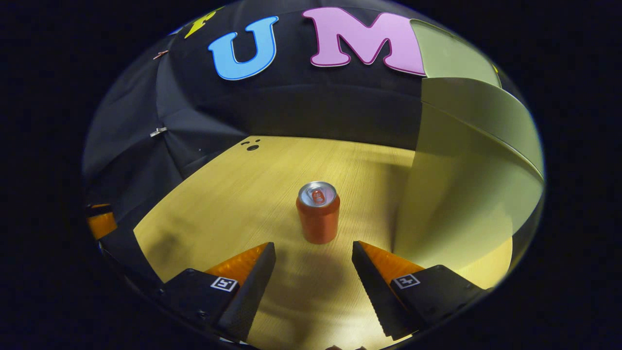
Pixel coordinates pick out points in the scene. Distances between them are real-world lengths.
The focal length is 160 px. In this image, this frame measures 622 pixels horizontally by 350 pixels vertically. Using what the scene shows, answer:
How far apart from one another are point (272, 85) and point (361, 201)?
50.5 cm

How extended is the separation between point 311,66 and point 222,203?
1.689 ft

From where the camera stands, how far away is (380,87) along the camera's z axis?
1.119 ft

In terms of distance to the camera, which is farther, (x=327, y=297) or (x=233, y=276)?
(x=327, y=297)

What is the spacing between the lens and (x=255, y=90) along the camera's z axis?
46.7 cm

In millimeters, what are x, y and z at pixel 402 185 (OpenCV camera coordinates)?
(239, 16, 357)

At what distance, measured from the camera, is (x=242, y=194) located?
1.289ft

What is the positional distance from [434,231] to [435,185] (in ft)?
0.182

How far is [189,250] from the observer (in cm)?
24.1

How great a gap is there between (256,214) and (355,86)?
0.475 metres

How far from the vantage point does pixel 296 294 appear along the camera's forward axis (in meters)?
0.181

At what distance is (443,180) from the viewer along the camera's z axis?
104mm

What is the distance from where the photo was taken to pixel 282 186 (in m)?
0.404

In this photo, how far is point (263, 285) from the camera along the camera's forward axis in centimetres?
9.1

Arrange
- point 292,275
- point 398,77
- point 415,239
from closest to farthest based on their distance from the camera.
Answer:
point 415,239
point 292,275
point 398,77

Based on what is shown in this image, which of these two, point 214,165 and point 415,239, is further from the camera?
point 214,165

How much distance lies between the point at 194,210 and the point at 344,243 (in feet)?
1.326

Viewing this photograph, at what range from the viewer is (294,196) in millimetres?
372

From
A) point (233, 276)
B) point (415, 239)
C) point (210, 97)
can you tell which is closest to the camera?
point (233, 276)

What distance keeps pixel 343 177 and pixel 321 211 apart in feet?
0.749

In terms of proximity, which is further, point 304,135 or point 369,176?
point 304,135

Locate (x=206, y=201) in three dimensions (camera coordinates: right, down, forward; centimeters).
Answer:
(-30.3, 6.9, 37.7)

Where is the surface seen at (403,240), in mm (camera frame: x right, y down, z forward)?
(141, 104, 191)
